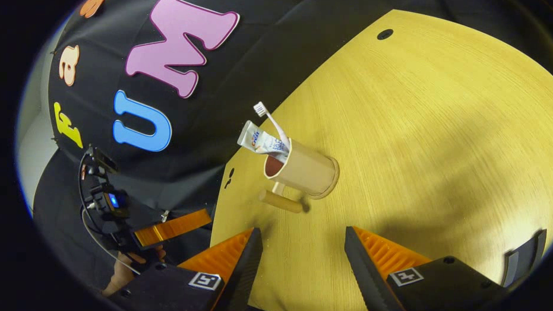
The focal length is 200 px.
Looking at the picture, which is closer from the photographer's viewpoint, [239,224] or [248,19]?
[248,19]

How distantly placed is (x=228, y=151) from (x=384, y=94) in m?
0.742

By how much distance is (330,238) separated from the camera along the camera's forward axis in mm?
249

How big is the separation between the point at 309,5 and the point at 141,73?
59.3 cm

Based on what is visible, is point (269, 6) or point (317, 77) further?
point (317, 77)

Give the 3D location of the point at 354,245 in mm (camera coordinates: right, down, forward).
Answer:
(55, 75, 116)

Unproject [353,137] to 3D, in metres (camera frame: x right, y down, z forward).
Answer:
(0.131, -0.034, 0.307)

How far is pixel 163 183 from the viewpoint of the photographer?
1016mm

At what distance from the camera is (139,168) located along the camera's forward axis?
0.888m

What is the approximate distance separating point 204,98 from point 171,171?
560 mm

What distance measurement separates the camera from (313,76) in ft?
1.861

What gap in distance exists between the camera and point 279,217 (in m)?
0.392

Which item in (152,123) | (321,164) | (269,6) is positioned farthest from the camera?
(152,123)

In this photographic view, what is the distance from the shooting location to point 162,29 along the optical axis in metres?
0.372

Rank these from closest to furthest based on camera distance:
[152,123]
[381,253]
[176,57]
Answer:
[381,253] < [176,57] < [152,123]

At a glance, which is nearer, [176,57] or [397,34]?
[397,34]

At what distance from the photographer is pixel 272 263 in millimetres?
331

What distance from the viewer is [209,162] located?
0.929m

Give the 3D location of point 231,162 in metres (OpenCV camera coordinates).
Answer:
(-0.227, 0.040, 0.937)

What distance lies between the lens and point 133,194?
997 mm

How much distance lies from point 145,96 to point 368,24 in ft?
2.691

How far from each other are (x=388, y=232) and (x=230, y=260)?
0.178 metres

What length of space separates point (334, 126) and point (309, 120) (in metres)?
0.114
